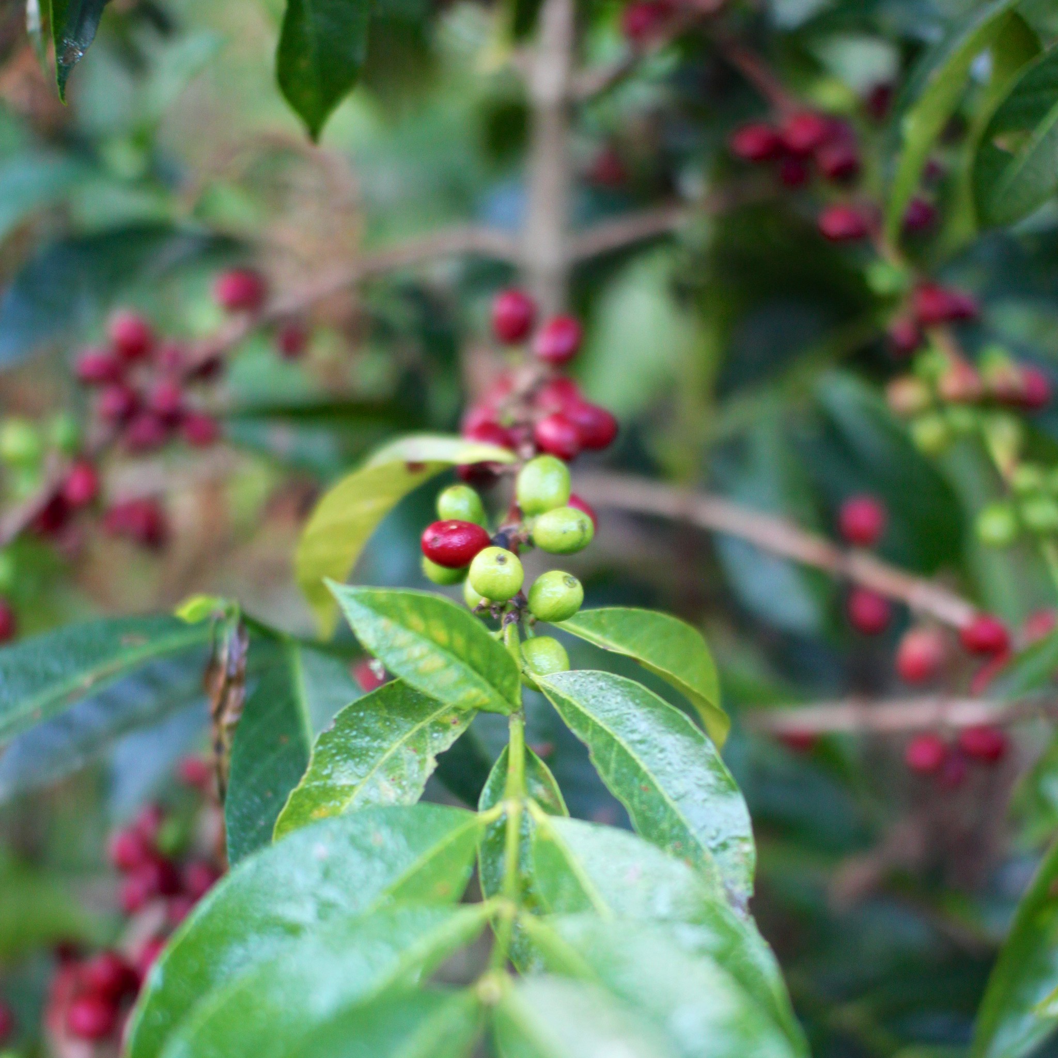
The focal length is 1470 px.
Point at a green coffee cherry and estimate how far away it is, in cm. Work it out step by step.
Location: (563, 531)
Opposite edges: (532, 534), (593, 527)
Size in the image = sqrt((593 - 532)^2 + (534 - 527)^2) = 61 px
True size: about 1.3 cm
Depth = focal length * true size / size in the image = 1470 * 1.3 / 61 = 31.3 cm
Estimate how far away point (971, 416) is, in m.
0.492
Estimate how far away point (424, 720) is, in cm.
28.6
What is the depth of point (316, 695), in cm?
34.1
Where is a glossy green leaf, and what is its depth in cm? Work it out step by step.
Location: (277, 732)
Opposite edges: (235, 861), (305, 646)
Size in the image = sqrt((305 - 235)^2 + (861 - 646)^2) = 226 px
True size: about 5.1 cm
Depth = focal length * true size / size in the image = 1470 * 5.1 / 226 = 33.2 cm
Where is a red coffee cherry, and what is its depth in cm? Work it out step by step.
Location: (453, 543)
Opposite edges: (422, 545), (489, 540)
Size in the image = sqrt((489 - 422)^2 + (545 - 540)^2) = 67 px
True size: about 1.4 cm
Depth = focal length * true size / size in the image = 1470 * 1.4 / 67 = 30.7 cm
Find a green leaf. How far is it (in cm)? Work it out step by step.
Location: (662, 774)
Opposite edges: (570, 672), (752, 890)
Size in the image = sqrt((752 - 570)^2 + (890 - 672)^2) = 284 px
True size: about 5.4 cm
Depth = focal length * true size / size in the image = 1470 * 5.4 / 284 = 28.0 cm
